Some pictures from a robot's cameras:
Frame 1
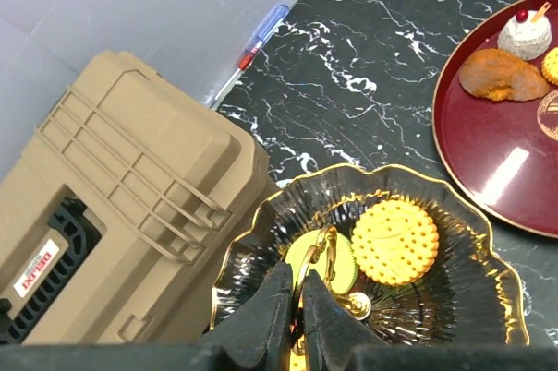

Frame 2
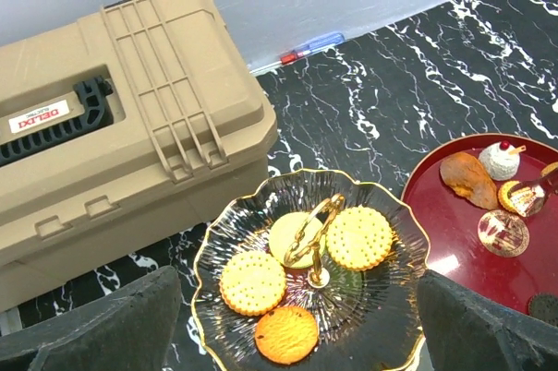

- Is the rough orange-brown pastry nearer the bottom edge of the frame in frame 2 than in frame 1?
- Yes
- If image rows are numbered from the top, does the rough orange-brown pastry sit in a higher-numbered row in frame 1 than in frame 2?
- No
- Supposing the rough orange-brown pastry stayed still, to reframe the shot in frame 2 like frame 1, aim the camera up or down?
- Down
